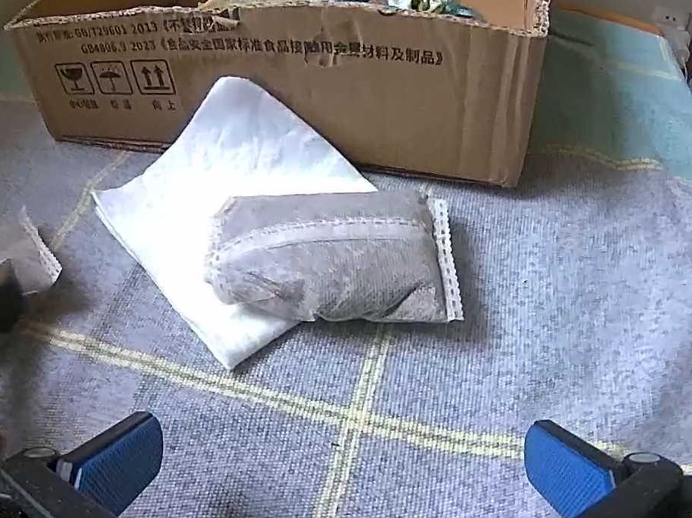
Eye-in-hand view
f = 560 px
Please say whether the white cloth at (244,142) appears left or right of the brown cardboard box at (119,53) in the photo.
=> right
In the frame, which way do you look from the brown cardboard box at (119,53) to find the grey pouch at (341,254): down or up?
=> down
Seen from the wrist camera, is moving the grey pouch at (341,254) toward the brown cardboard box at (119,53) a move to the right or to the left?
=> left
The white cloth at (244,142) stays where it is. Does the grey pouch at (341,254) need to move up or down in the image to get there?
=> up
